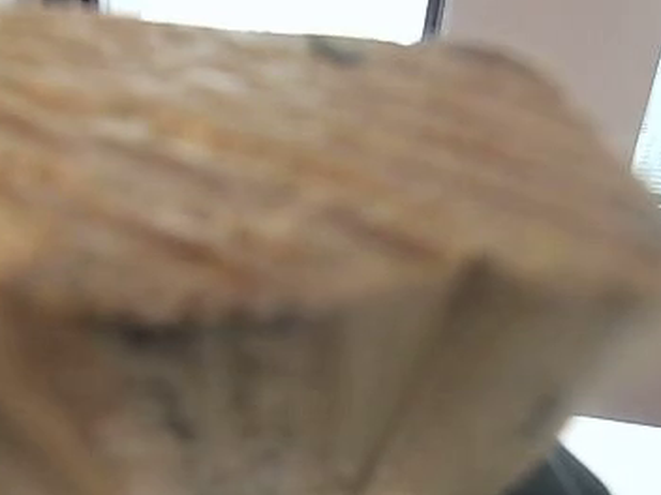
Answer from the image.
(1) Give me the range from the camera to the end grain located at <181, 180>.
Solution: Approx. 4.3 cm.
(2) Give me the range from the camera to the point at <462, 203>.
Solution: Approx. 4.7 cm.
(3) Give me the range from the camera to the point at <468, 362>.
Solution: Approx. 4.8 cm.
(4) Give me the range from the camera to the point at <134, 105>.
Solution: Approx. 4.6 cm.
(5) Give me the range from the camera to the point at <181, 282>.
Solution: Approx. 3.9 cm.
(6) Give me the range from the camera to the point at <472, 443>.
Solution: Approx. 5.4 cm.
